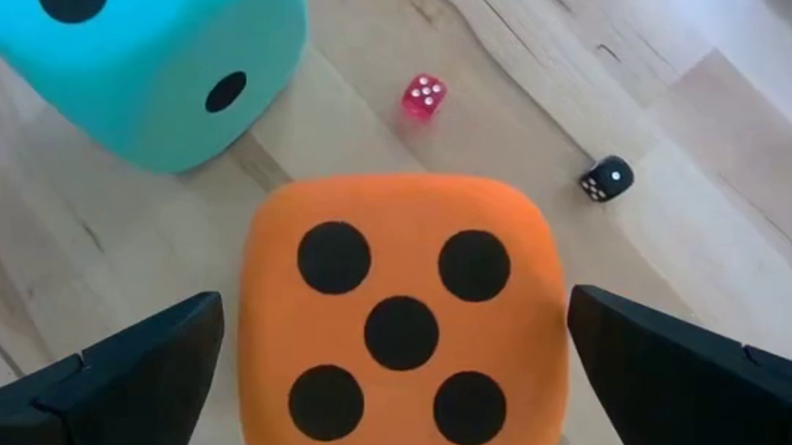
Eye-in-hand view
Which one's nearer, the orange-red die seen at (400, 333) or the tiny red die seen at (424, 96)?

The orange-red die, it seems.

